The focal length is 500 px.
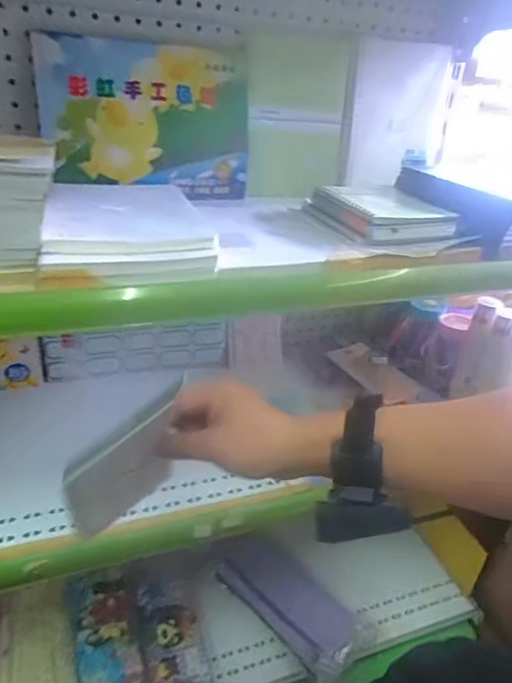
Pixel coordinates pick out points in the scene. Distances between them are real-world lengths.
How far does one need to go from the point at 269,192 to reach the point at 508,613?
2.606ft

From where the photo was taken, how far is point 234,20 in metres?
0.64

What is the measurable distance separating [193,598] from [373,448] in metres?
0.55

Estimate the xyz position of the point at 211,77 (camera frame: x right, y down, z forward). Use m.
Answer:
(-0.058, -0.342, 0.646)

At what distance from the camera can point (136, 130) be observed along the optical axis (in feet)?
2.06

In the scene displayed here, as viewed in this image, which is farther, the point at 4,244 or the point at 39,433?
the point at 39,433

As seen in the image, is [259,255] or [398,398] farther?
[398,398]

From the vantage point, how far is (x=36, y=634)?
72.2cm

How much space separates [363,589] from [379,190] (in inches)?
25.46

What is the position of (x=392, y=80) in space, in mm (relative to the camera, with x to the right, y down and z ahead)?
(206, -393, 751)

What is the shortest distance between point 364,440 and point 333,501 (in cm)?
5.7

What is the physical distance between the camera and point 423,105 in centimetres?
77.0

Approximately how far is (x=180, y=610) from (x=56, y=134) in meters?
0.68

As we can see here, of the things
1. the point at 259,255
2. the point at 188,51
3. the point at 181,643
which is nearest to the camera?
the point at 259,255

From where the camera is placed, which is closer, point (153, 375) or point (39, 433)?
point (39, 433)

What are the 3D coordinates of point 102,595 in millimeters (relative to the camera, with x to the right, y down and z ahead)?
(-233, 384, 755)

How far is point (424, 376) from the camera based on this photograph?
808 mm

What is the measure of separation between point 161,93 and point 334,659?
78.4cm

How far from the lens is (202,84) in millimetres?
643

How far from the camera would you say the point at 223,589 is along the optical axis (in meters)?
0.79

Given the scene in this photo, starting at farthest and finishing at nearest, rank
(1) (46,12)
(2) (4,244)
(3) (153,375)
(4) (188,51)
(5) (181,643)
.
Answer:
(3) (153,375), (5) (181,643), (4) (188,51), (1) (46,12), (2) (4,244)

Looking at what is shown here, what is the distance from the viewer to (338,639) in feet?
2.39

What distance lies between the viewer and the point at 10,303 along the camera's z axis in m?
0.36
